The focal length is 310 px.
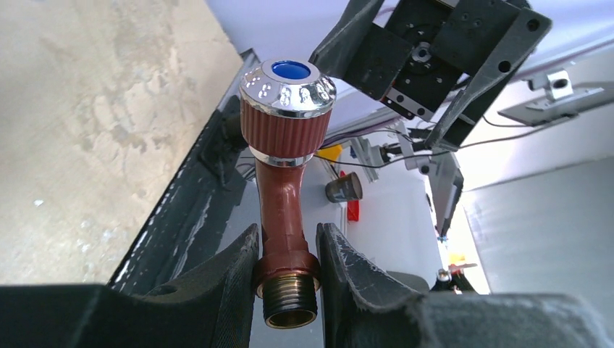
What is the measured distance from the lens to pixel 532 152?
8.550ft

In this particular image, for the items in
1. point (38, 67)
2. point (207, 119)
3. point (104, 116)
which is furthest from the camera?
point (207, 119)

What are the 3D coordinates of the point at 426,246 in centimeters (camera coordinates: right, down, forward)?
(96.1, 58.5, 260.3)

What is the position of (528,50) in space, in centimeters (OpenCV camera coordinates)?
(14.0, -8.2, 19.9)

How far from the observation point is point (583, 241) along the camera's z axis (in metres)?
2.27

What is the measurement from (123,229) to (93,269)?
0.05 meters

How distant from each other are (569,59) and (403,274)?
6.870ft

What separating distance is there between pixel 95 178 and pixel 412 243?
2662mm

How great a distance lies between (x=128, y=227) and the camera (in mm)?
354

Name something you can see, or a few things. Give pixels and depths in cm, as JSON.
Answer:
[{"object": "faucet", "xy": [283, 190], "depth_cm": 13.5}]

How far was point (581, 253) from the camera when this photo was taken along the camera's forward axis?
223.5 centimetres

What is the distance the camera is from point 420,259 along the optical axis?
255.5 centimetres

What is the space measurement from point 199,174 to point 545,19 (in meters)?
0.44

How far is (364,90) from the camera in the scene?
0.841ft

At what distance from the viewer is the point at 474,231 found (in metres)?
2.72

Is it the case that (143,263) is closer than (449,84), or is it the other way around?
(449,84)

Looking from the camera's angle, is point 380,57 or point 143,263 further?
point 143,263

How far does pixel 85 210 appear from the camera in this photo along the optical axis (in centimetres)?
31.7
